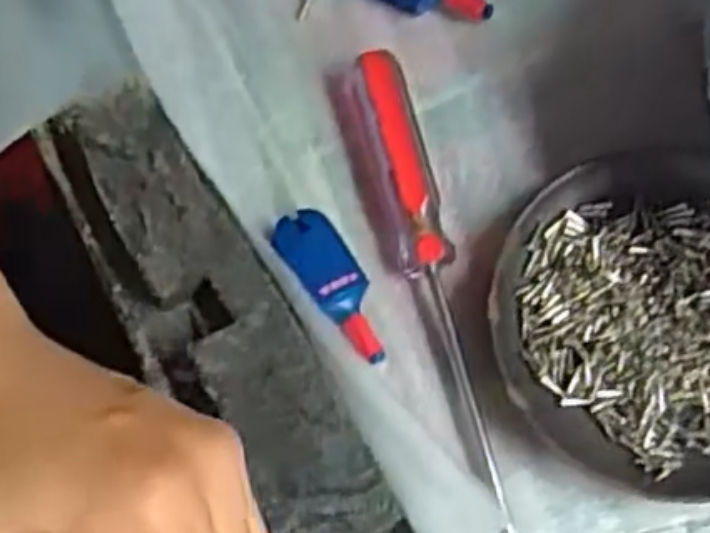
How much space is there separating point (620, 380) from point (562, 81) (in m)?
0.116

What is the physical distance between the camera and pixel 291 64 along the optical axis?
14.65 inches

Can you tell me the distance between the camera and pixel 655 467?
11.98 inches

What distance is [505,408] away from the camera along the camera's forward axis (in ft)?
1.065

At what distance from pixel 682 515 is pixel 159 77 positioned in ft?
0.800

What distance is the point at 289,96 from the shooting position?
367mm

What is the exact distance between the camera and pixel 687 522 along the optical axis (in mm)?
311

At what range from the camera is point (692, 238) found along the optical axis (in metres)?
0.333

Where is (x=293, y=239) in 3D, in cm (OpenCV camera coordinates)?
(-2.1, -0.9, 33.6)

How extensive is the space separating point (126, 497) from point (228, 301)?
126mm

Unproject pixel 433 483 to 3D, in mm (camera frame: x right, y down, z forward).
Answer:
(25, 68, 302)

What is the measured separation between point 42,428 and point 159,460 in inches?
1.10

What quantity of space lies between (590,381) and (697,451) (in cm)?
4.0

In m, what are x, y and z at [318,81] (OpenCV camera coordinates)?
(-0.013, -0.068, 0.369)

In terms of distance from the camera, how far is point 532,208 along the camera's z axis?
1.094ft

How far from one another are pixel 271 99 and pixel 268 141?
0.017m

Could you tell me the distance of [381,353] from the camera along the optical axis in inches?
12.84

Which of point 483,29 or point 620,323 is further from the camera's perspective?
point 483,29

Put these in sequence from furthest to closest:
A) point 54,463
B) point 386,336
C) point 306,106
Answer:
1. point 306,106
2. point 386,336
3. point 54,463

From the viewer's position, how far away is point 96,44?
0.366 metres

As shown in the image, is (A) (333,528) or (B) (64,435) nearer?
(B) (64,435)

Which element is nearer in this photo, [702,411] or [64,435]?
[64,435]

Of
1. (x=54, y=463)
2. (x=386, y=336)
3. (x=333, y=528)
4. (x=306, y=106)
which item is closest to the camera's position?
(x=54, y=463)
